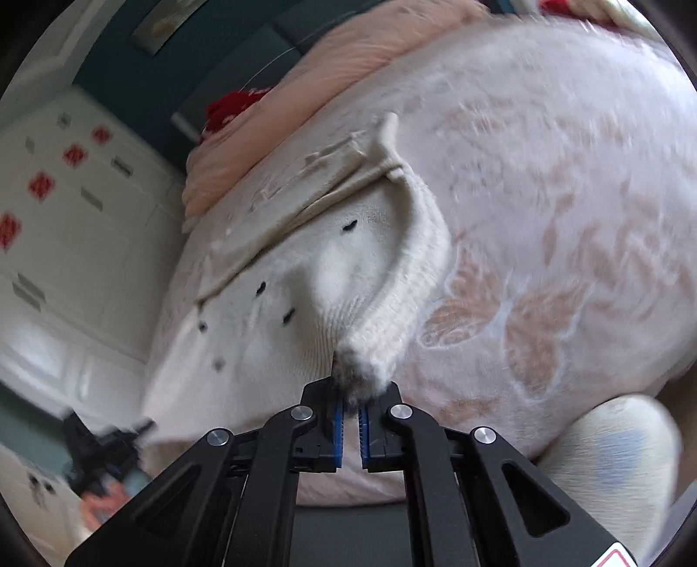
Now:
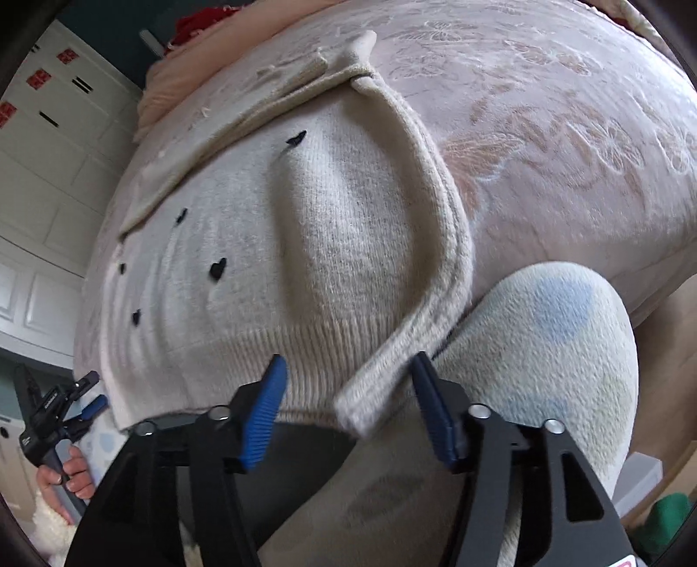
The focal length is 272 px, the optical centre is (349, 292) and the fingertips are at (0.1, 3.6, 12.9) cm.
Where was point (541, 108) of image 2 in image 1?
[602, 224]
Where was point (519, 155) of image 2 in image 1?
[590, 300]
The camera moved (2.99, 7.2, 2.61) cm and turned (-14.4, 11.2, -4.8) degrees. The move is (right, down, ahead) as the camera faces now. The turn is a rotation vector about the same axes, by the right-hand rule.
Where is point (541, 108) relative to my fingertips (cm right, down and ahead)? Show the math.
Match in image 1: (602, 224)
Lens distortion: too large to triangulate
Estimated depth ~ 14.3 cm
Right of the camera ~ 16.1 cm
Down from the camera ~ -15.4 cm
Offset = (right, down, depth) - fingertips = (16.1, -15.4, 14.3) - (0.1, 3.6, 12.9) = (16.0, -19.0, 1.4) cm
Is that point where the fingertips would close? no
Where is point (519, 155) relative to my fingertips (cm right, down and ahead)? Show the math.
Match in image 1: (590, 300)
Lens distortion: too large to triangulate
Estimated depth ~ 13.9 cm
Right of the camera ~ 11.5 cm
Down from the camera ~ -9.2 cm
Offset = (right, down, depth) - fingertips = (11.5, -9.2, 13.9) - (0.1, 3.6, 12.9) = (11.4, -12.8, 1.0) cm
Is that point where the fingertips would close? no
